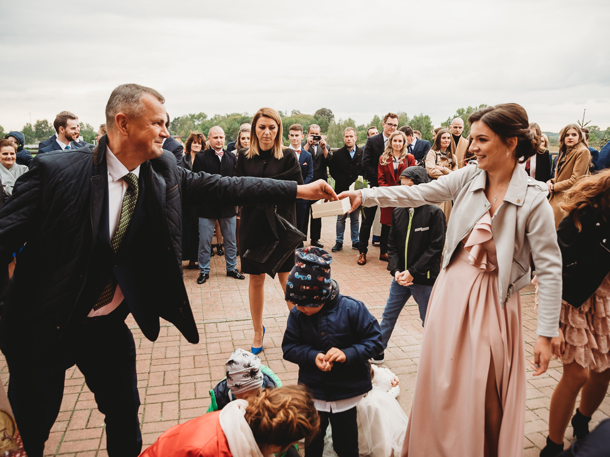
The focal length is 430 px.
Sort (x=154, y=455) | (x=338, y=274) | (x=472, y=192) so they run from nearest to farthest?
1. (x=154, y=455)
2. (x=472, y=192)
3. (x=338, y=274)

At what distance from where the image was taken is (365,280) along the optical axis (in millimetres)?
7031

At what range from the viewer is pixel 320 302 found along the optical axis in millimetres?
2636

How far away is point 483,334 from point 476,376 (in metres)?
0.23

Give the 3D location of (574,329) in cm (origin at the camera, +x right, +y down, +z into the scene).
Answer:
(177, 67, 278)

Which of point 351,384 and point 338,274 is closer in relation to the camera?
point 351,384

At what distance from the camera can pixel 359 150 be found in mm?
9162

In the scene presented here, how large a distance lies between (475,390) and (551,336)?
502mm

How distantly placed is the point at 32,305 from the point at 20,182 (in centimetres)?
60

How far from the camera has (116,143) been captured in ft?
7.20

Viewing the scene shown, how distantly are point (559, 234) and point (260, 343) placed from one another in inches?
116

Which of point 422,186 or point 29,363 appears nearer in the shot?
point 29,363

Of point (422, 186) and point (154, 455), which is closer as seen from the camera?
point (154, 455)

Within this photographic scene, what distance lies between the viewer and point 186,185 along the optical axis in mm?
2627

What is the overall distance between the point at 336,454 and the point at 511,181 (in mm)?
2095

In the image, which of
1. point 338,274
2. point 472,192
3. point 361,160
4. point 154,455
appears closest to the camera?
point 154,455

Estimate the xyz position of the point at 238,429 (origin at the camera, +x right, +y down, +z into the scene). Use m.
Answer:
(-0.31, 0.92, 1.96)

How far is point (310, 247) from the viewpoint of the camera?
284 centimetres

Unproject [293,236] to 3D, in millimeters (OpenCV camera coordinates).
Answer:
(-103, 76, 3978)

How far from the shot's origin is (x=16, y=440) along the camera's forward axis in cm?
226

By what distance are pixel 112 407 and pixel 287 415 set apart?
3.87 feet

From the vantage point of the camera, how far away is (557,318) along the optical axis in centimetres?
228

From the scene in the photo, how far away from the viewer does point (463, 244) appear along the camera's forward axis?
251 centimetres
